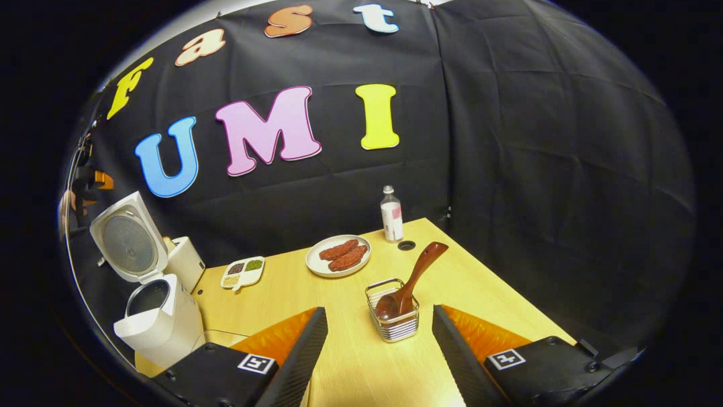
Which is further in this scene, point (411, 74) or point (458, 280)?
point (411, 74)

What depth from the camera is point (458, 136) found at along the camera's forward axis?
2.972 feet

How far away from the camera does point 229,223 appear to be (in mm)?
719

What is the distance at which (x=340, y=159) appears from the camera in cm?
80.3

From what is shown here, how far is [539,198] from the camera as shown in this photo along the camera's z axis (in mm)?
624

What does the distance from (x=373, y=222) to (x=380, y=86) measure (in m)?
0.659

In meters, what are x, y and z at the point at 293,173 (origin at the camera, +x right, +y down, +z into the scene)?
(-0.249, -0.126, 0.757)

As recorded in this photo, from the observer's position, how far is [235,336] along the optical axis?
0.356 m

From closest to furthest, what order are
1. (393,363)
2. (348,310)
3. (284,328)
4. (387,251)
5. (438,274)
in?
(284,328), (393,363), (348,310), (438,274), (387,251)

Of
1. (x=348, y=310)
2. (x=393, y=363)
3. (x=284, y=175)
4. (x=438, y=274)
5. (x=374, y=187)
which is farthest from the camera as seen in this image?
(x=374, y=187)

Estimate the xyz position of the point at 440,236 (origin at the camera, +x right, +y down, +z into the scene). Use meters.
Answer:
(0.258, 0.123, 0.669)

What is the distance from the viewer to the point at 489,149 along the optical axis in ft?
2.596

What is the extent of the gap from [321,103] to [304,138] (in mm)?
162

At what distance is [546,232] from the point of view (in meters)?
0.609

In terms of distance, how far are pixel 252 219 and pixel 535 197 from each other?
3.621ft

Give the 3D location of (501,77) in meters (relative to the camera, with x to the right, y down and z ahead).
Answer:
(0.554, -0.608, 0.596)

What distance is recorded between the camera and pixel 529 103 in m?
0.539

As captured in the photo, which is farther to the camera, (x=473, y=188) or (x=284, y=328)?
(x=473, y=188)

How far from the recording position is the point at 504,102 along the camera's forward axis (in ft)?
2.102

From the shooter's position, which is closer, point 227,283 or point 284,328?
point 284,328

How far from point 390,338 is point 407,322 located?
56 millimetres

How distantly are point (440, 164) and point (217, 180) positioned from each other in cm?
96.5

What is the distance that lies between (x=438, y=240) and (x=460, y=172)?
507 millimetres
